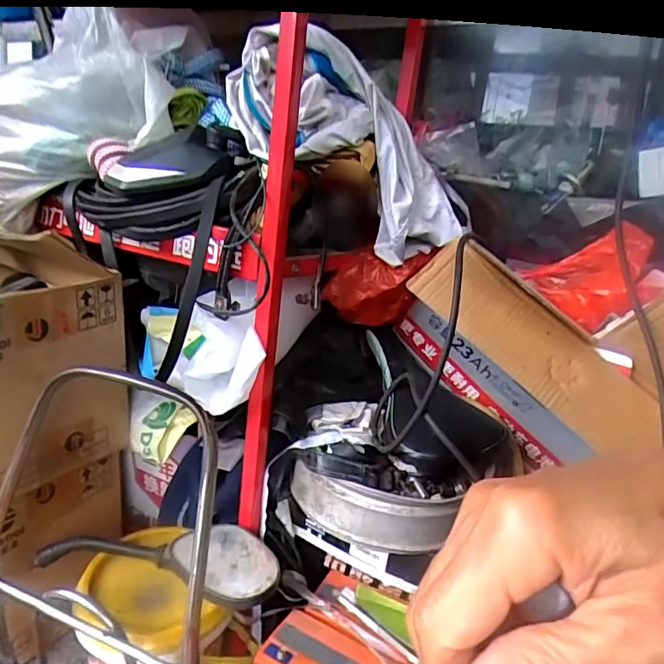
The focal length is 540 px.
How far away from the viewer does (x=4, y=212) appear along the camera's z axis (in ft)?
2.284

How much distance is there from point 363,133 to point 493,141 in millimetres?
333

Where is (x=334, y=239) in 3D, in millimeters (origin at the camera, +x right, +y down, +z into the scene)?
(3, -118, 687)

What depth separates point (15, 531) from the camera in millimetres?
620

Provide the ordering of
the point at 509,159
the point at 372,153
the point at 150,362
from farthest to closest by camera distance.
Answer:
the point at 509,159 > the point at 150,362 > the point at 372,153

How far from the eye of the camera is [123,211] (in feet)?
2.038

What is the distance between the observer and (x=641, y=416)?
22.12 inches

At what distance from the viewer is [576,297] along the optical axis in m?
0.622

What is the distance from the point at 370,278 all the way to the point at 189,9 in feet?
1.370

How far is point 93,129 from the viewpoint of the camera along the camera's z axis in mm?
635

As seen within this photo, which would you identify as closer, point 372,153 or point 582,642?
point 582,642

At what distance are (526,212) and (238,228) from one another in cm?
53.4

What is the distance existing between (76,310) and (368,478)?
0.379m

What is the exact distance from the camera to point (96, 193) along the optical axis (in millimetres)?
653

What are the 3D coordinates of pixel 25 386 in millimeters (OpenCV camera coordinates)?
(-328, 59, 573)

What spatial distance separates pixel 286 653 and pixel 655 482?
49.1 centimetres

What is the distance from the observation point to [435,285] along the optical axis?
60.2 centimetres

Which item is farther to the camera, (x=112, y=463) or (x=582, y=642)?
(x=112, y=463)

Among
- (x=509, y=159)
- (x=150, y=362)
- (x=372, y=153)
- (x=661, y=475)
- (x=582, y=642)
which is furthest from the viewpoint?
(x=509, y=159)

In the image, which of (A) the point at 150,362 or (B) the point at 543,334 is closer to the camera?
(B) the point at 543,334

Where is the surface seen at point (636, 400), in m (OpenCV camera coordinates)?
(0.323, 0.073, 0.569)

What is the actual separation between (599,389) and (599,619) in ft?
1.549

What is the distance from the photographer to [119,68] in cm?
61.0
